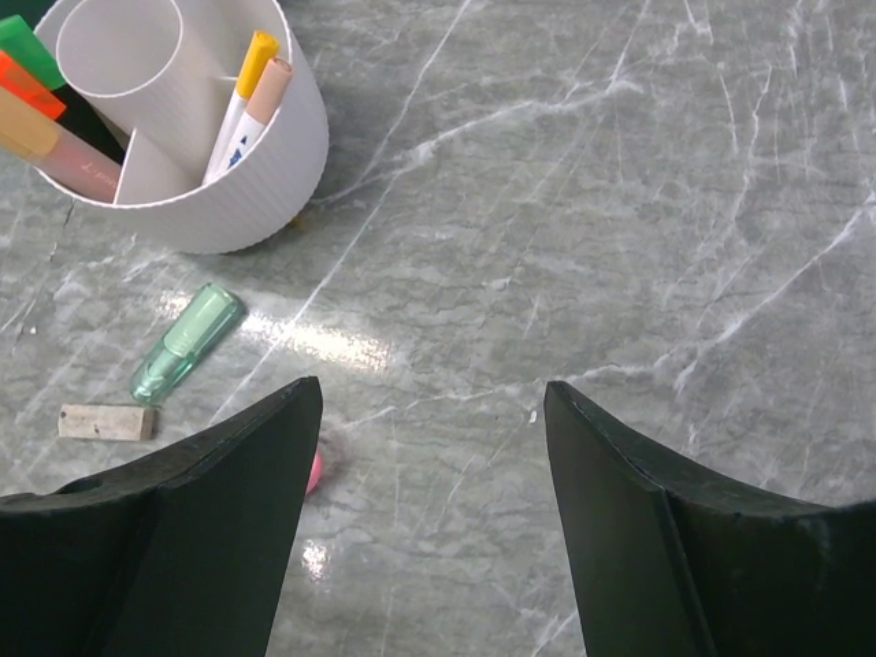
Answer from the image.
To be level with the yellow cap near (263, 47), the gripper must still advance 6.9 inches.
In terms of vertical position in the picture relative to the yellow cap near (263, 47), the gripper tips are further down.
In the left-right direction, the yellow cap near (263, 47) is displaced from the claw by 3.2 inches left.
